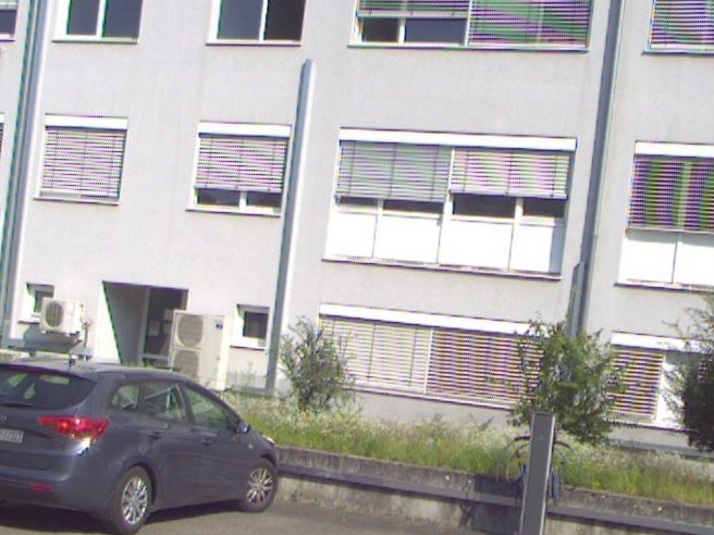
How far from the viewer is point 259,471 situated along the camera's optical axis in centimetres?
1189

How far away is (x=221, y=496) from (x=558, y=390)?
21.9 feet

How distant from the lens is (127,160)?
21.2 meters

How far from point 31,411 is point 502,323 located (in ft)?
35.1

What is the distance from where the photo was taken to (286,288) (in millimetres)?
19729

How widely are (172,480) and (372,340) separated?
922cm

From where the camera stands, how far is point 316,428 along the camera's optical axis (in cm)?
1424

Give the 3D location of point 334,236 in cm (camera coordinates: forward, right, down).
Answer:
(1978, -41, -51)

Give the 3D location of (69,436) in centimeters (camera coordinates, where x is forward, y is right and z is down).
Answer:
(893, -241, 137)

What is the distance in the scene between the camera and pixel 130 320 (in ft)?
72.5

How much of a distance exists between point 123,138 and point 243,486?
11.4 metres

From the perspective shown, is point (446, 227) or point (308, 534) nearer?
point (308, 534)

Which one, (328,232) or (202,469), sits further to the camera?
(328,232)

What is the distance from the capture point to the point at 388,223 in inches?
768

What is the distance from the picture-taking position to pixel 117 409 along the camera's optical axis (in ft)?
31.3

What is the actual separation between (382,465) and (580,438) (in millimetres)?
3950

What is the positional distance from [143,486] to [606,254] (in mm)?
10538

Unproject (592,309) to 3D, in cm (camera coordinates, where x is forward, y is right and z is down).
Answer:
(1798, 395, 69)

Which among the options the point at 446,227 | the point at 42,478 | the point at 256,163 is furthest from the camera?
the point at 256,163

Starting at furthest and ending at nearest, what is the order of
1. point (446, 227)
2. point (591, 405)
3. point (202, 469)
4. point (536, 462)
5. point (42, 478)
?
point (446, 227), point (591, 405), point (536, 462), point (202, 469), point (42, 478)

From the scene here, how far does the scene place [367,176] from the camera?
19694 millimetres

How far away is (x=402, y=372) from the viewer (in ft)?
62.2

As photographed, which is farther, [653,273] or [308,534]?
[653,273]
